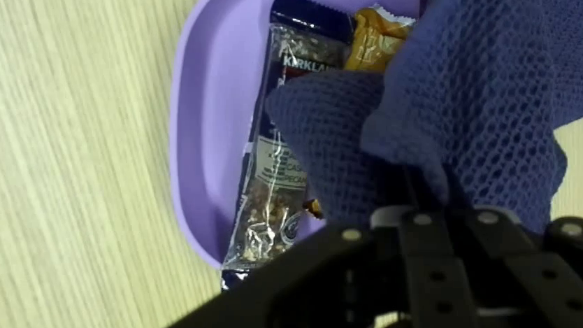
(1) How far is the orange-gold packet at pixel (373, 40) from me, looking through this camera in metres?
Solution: 0.260 m.
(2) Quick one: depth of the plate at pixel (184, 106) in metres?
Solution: 0.262 m.
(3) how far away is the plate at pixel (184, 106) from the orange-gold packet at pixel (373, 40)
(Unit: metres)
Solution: 0.103 m.
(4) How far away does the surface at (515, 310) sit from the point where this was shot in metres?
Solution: 0.094 m.
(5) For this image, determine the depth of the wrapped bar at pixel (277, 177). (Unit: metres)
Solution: 0.271 m.
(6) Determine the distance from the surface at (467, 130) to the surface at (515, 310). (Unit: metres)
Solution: 0.081 m.
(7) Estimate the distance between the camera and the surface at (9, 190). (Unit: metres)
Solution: 0.286 m.
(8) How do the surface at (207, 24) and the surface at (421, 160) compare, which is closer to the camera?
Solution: The surface at (421, 160).
